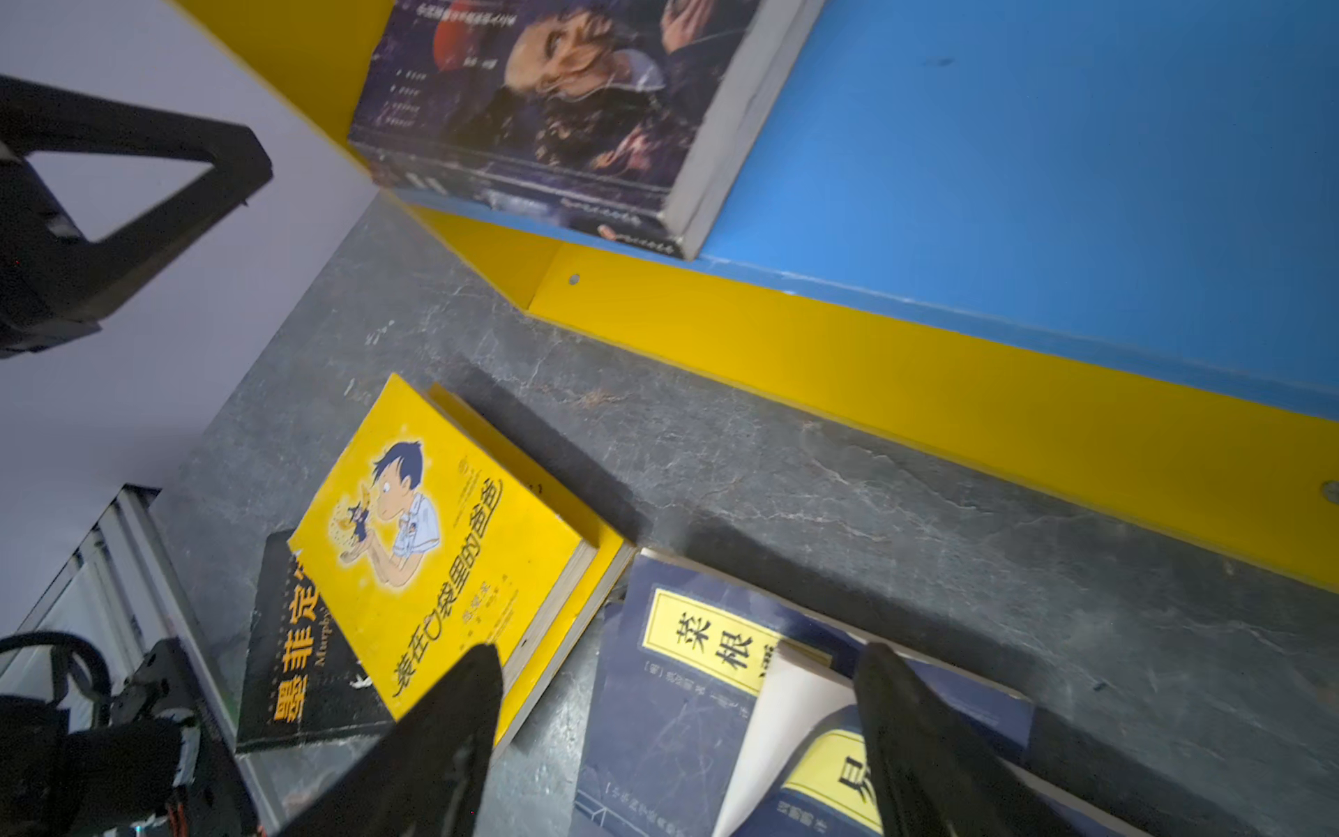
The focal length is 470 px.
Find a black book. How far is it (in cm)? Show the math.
Position in the image: (309, 695)
Edges: (286, 530), (315, 740)
Size in the image = √((315 − 286)² + (740 − 530)²) = 212 px
Real size ≈ 15.2 cm
Distance = focal length × real size / size in the image = 470 × 15.2 / 212 = 33.7 cm
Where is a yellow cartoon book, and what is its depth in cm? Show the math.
Position in the image: (443, 565)
Edges: (351, 646), (506, 469)
Size in the image = √((506 − 351)² + (646 − 469)²) = 235 px
Real size ≈ 14.8 cm
Distance = focal length × real size / size in the image = 470 × 14.8 / 235 = 29.6 cm
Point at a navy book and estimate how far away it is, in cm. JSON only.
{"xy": [579, 114], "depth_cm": 18.3}
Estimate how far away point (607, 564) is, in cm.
28.2
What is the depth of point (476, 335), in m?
0.42
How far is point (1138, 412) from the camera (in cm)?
22.8
